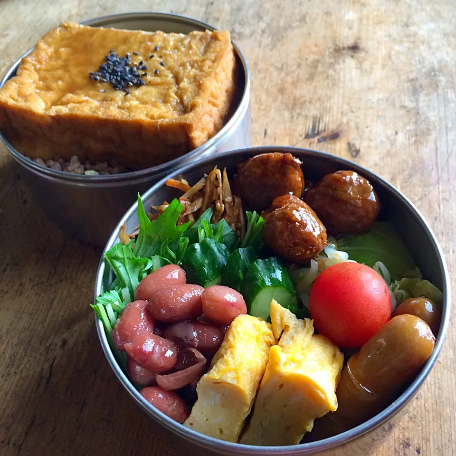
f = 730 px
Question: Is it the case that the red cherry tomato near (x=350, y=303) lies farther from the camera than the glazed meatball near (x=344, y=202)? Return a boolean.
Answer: false

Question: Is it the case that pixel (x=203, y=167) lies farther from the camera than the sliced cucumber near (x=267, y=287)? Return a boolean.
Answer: true

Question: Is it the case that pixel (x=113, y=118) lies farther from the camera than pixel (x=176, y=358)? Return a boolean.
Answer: true

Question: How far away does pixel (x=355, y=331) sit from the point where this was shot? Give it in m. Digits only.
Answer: 0.241

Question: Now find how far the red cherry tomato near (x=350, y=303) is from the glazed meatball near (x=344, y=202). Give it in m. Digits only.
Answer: 0.051

